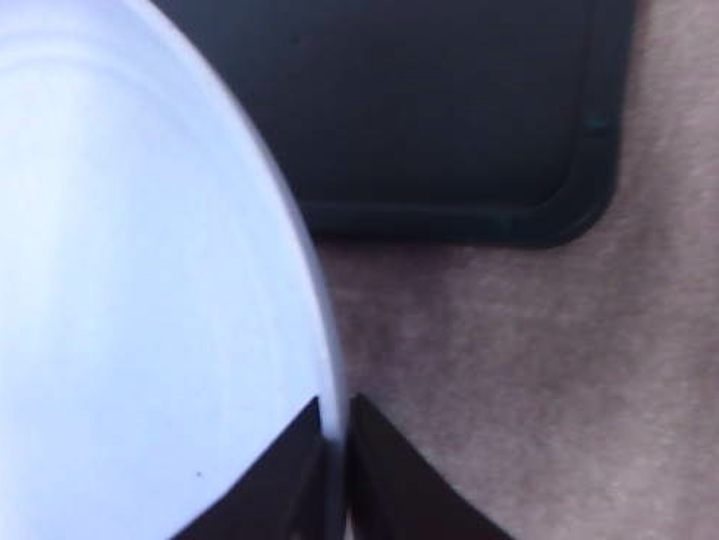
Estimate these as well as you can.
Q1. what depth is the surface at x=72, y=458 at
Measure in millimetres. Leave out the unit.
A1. 175

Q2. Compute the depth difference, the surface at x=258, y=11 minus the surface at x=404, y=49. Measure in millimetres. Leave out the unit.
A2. 41

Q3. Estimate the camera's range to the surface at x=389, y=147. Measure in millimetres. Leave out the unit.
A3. 241

